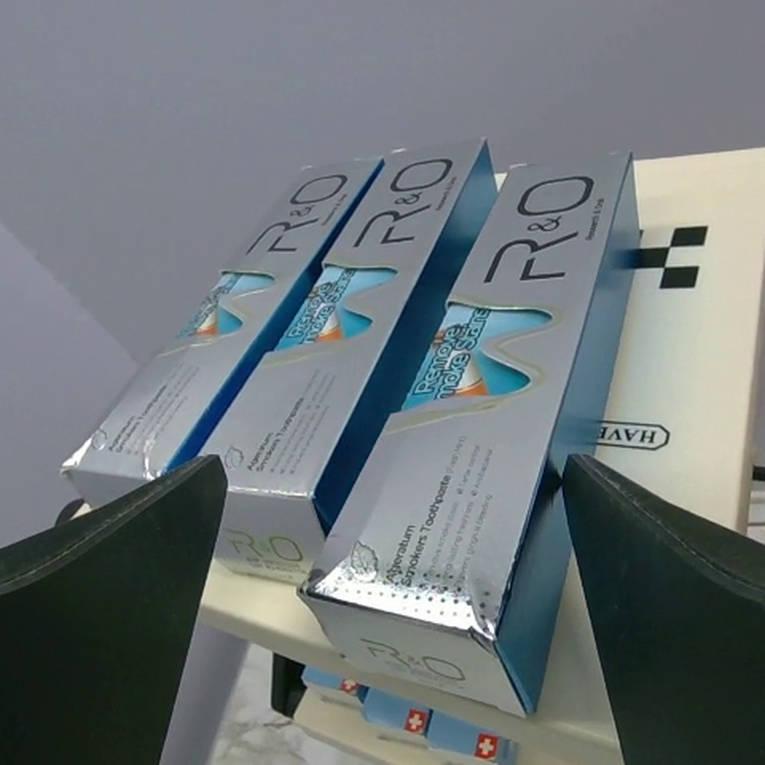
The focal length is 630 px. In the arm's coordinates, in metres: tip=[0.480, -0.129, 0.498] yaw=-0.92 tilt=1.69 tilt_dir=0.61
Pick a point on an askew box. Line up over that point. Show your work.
Askew box: pixel (435, 580)
Where the gripper would land: (394, 482)
Gap right in the picture ~ 0.010 m
Gap up in the picture ~ -0.029 m
Picture right, in the arm's axes = (cos(yaw), sin(yaw)) = (cos(-0.92), sin(-0.92)) = (0.606, -0.796)
Picture up, in the arm's axes = (-sin(yaw), cos(yaw)) = (0.796, 0.606)
Move = gap right * picture right + gap up * picture up = 0.010 * (0.606, -0.796) + (-0.029) * (0.796, 0.606) = (-0.017, -0.026) m
Target = tip + move = (0.480, -0.129) + (-0.017, -0.026) = (0.463, -0.155) m
Length of the move = sqrt((-0.017)**2 + (-0.026)**2) = 0.031 m
Lined up to begin with (within 0.02 m)? 0.031 >= 0.02, so no
